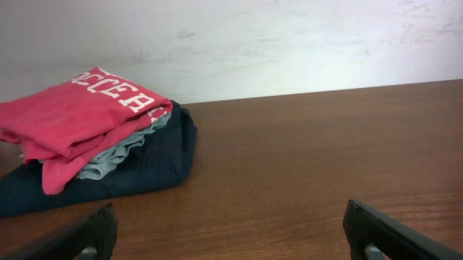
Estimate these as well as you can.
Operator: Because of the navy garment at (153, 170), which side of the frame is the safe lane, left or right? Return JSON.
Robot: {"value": "right"}
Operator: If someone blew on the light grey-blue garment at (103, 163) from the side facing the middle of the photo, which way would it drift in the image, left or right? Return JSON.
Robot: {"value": "left"}
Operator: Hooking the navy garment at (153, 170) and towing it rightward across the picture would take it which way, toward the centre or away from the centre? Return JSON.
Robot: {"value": "toward the centre"}
